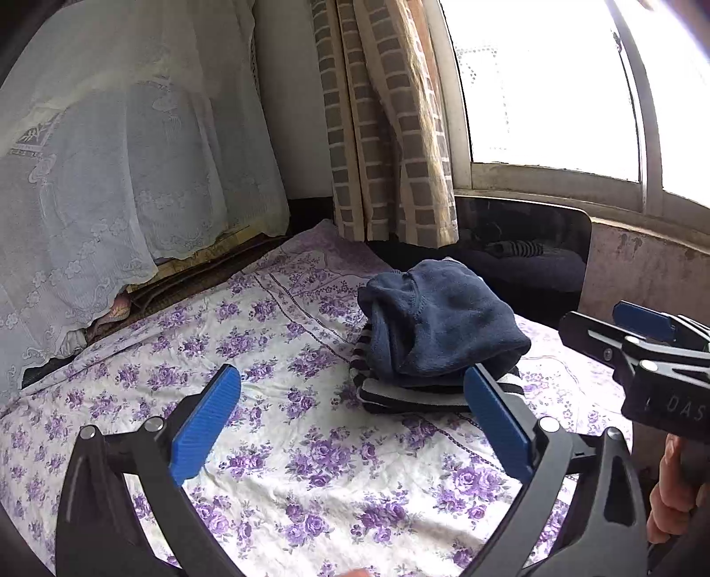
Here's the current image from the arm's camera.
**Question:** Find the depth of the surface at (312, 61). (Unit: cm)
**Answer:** 59.9 cm

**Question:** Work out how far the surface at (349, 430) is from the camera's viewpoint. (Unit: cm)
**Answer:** 28.0 cm

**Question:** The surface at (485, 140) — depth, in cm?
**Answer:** 57.6 cm

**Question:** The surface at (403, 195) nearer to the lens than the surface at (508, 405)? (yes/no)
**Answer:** No

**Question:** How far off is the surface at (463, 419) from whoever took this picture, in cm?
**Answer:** 26.6 cm

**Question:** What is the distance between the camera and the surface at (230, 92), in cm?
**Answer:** 60.8 cm

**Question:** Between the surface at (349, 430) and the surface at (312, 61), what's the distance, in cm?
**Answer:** 91.5 cm

